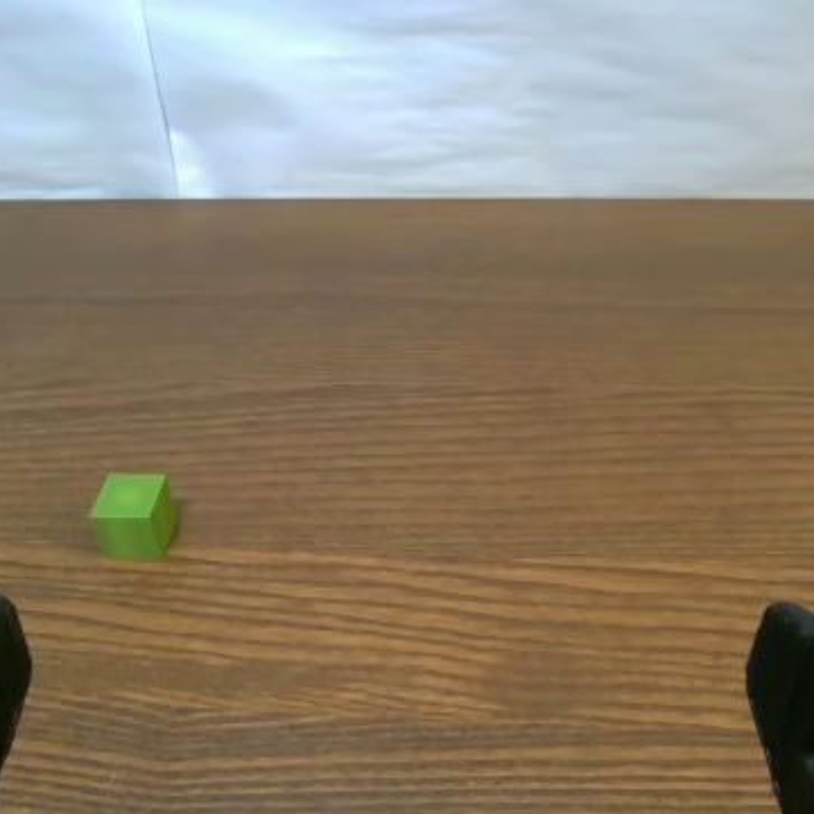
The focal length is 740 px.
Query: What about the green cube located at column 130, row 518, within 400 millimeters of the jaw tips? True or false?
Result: true
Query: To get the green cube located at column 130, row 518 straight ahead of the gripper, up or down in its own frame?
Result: down
